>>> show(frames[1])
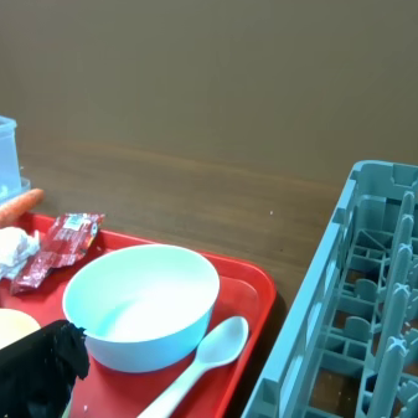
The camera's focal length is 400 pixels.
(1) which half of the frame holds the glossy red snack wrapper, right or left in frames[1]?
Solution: left
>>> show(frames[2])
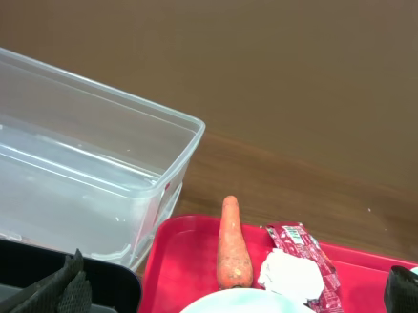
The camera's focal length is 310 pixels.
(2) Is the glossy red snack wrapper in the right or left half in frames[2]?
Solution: right
